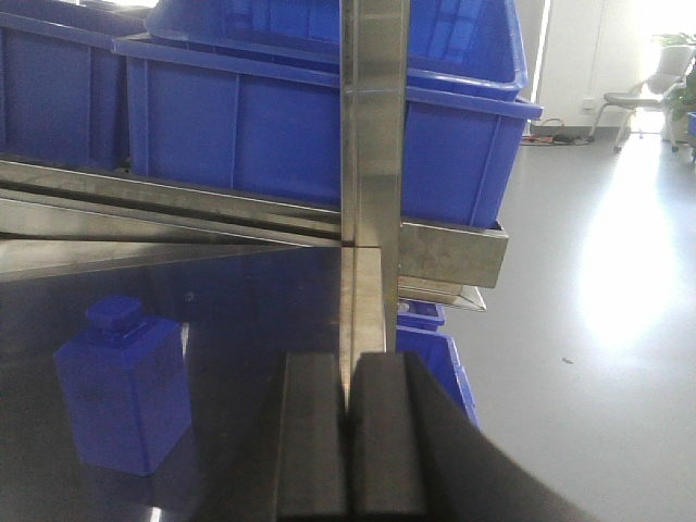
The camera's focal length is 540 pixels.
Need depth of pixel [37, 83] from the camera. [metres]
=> Around 0.639 metres.
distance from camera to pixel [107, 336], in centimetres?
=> About 26.3 centimetres.
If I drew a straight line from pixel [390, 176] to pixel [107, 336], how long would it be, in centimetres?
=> roughly 34.2 centimetres
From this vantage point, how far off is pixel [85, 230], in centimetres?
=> 58.4 centimetres from the camera.
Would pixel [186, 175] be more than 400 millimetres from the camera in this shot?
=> Yep
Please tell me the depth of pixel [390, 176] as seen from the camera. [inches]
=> 21.3 inches or so.
